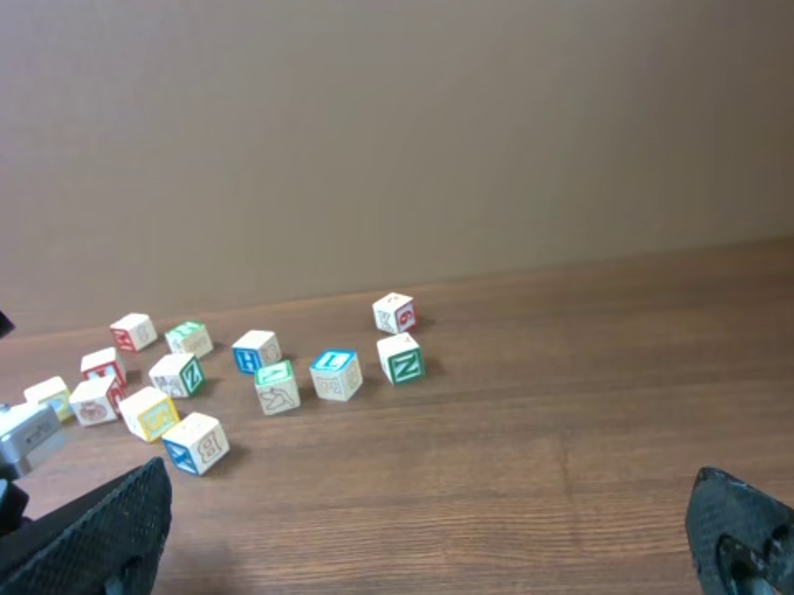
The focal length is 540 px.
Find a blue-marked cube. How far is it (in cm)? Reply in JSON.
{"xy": [257, 349], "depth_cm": 49.2}
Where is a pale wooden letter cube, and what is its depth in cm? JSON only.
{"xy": [134, 336], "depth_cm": 58.0}
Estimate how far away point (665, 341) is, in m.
0.455
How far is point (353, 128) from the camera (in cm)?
56.5
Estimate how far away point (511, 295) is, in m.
0.577
